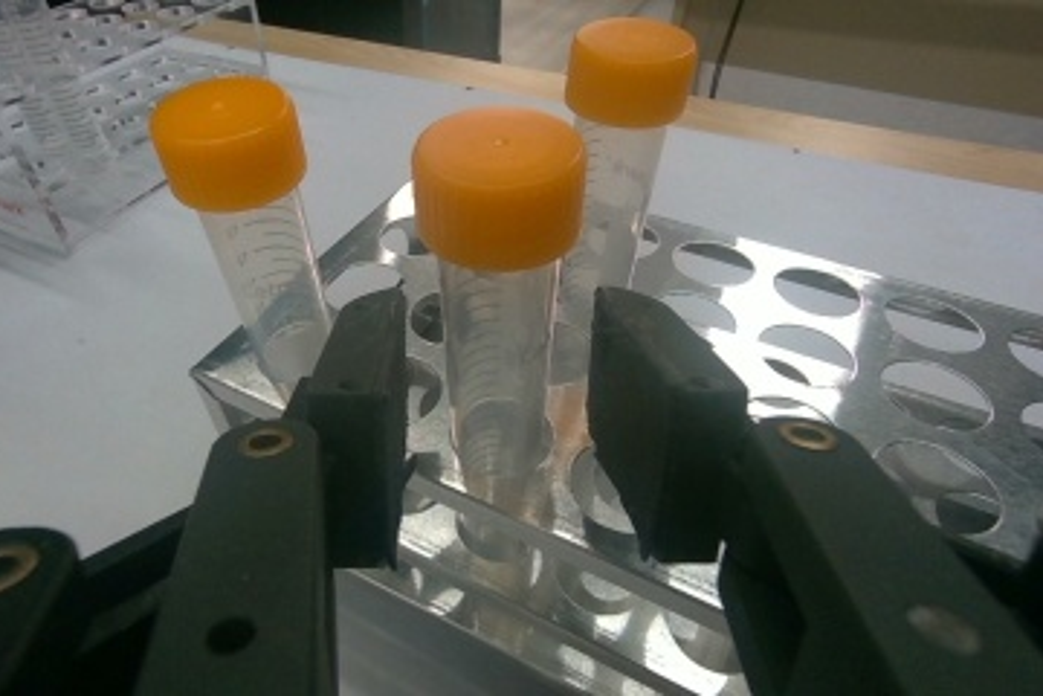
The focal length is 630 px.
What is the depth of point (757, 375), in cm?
12.1
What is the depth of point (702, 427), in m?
0.073
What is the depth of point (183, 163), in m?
0.087
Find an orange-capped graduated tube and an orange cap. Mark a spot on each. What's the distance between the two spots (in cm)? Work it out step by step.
Orange-capped graduated tube: pixel (499, 158), depth ≈ 7.1 cm
Orange cap: pixel (227, 131), depth ≈ 8.5 cm
Offset in the image plane ≈ 3.7 cm
Depth offset = 8.5 − 7.1 = 1.4 cm
Total distance = √(offset in the image plane² + depth offset²) = √(3.7² + 1.4²) = 4.0 cm
